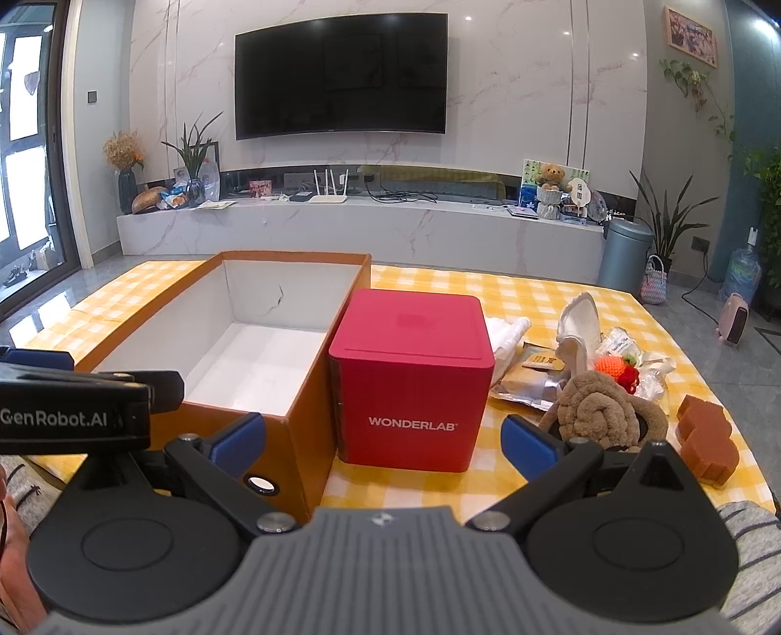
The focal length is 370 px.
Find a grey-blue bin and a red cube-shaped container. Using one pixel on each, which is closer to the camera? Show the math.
Grey-blue bin: at (624, 254), depth ≈ 143.7 cm
Red cube-shaped container: at (416, 391), depth ≈ 25.4 cm
Comparison: 25.4 < 143.7
Closer: red cube-shaped container
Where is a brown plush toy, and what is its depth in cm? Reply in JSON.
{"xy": [601, 410], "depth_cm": 25.5}
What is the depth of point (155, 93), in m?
1.766
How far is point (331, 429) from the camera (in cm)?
29.3
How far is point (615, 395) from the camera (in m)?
0.263
